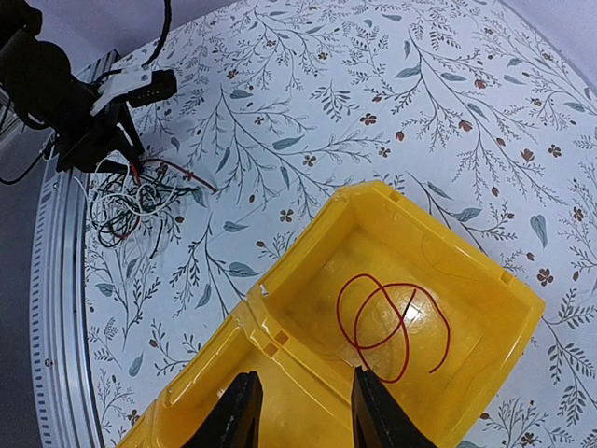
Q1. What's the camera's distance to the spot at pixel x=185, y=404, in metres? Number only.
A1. 0.22

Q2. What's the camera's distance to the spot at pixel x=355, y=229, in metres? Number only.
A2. 0.27

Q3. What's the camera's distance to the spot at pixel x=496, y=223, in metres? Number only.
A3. 0.25

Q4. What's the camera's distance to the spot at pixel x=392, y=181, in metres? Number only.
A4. 0.29

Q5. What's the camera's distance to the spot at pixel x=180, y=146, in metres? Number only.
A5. 0.37

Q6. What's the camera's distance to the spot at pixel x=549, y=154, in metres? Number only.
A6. 0.26

